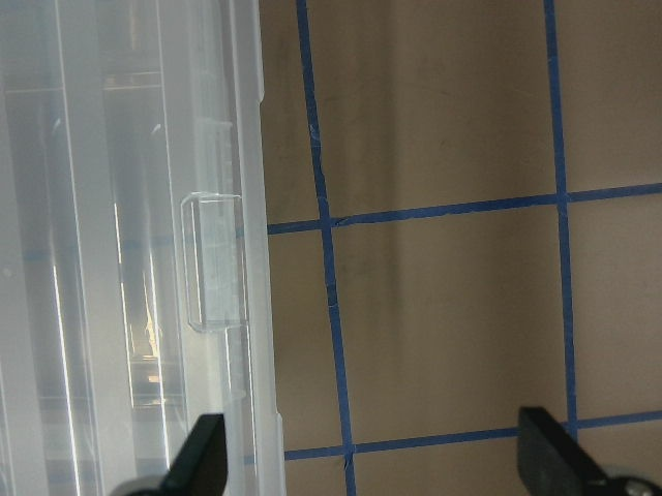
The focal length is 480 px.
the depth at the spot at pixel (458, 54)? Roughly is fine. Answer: about 46 cm
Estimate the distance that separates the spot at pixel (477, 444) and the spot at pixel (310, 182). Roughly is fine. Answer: about 33 cm
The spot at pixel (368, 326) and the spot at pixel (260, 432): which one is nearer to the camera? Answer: the spot at pixel (260, 432)
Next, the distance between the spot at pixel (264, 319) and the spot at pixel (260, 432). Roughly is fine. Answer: about 8 cm
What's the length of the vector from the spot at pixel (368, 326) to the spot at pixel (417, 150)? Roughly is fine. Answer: about 18 cm
